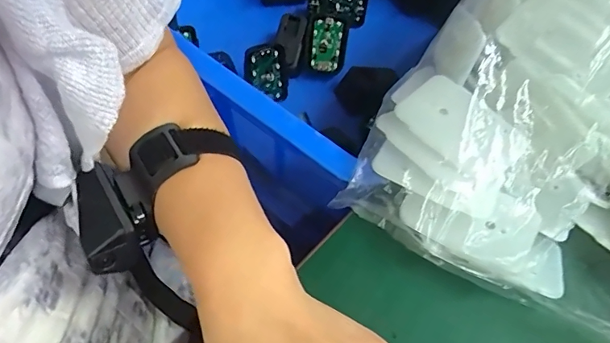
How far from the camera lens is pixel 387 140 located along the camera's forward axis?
28.7cm

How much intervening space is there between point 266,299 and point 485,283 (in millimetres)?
124

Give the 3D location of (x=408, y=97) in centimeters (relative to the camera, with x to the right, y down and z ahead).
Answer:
(6.3, -4.6, 28.8)

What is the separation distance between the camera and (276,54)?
0.45m

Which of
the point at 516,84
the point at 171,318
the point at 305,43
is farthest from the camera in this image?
the point at 305,43

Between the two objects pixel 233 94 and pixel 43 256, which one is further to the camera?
pixel 233 94

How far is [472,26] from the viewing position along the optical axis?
28.9 cm

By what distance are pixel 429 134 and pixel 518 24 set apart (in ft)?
0.26

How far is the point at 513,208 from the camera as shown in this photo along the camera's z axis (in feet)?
0.85

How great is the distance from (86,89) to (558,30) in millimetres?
253

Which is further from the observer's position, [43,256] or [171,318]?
[171,318]

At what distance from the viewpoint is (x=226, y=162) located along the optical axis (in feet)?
0.86

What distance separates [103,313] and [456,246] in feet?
0.77

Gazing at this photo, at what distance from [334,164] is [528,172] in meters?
0.11

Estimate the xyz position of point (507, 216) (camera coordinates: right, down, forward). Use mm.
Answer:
(107, 23, 260)

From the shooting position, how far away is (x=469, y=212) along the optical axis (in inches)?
10.25

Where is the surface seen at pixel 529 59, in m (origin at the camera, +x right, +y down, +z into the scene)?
(0.126, -0.064, 0.270)

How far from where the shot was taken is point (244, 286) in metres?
0.22

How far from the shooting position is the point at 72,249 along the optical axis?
0.30m

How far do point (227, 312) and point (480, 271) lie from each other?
140 mm

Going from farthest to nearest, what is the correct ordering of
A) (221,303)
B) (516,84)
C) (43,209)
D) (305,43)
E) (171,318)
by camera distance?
(305,43)
(171,318)
(43,209)
(516,84)
(221,303)

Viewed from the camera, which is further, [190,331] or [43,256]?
[190,331]

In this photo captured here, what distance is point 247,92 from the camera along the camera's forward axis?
323 mm
